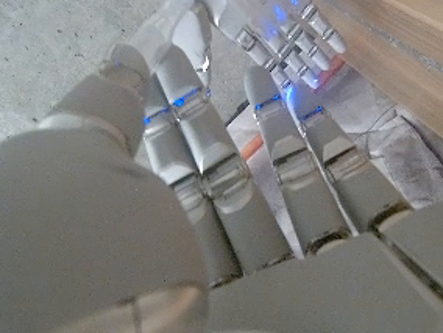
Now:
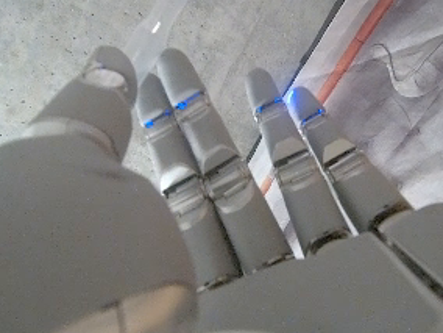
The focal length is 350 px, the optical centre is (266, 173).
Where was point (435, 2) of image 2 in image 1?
[356, 101]
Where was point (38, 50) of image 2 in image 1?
out of view
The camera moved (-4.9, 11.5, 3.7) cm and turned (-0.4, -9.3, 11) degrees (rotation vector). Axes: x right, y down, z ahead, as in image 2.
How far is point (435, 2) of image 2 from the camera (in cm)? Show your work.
In image 1: (356, 101)
Lens distortion: small, but non-square pixels can throw off triangulation
Depth by eye ≈ 70.1 cm
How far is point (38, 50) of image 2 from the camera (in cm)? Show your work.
In image 1: out of view, so can't triangulate
Depth by eye ≈ 72.0 cm
